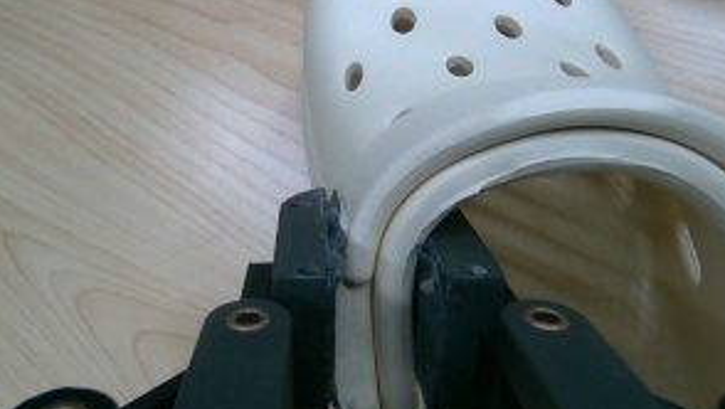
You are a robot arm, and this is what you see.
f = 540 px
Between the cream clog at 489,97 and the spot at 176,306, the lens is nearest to the cream clog at 489,97.
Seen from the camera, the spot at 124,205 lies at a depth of 20.0 cm.
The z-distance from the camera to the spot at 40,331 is 18.2 cm.
